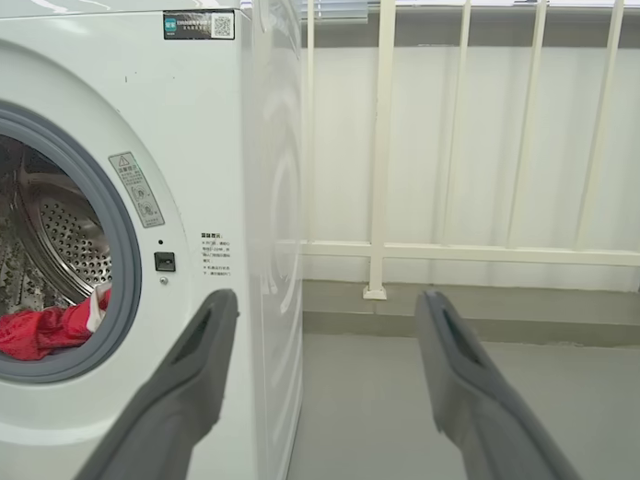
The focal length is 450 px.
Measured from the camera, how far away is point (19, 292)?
2.636 feet

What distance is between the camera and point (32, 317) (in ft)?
1.880

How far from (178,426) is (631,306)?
1.649 meters

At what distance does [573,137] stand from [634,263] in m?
0.419

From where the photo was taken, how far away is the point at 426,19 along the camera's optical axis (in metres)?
1.368

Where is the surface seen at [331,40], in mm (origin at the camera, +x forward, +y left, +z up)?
(1412, -29, 610)

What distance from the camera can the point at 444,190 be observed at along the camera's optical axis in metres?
1.472

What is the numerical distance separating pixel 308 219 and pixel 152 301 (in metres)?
1.044

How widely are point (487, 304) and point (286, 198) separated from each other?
933mm

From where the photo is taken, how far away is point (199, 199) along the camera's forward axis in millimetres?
452

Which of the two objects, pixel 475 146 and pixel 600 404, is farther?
pixel 475 146

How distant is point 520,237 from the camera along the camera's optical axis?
145.2cm

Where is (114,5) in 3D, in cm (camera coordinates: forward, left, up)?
(41.5, 18.8, 21.4)

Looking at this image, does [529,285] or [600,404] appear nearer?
[600,404]

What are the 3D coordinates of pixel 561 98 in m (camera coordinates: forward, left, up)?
(1.347, -0.702, 0.414)

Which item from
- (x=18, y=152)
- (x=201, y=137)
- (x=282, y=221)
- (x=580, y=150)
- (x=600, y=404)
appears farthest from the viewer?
(x=580, y=150)

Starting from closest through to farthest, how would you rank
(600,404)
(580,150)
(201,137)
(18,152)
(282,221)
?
(201,137) → (282,221) → (18,152) → (600,404) → (580,150)

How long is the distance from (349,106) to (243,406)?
1145 millimetres

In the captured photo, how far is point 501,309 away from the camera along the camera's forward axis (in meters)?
1.371

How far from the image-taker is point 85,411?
1.802 feet

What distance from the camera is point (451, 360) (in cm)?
8.5

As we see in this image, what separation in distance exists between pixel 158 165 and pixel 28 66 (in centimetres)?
16.6
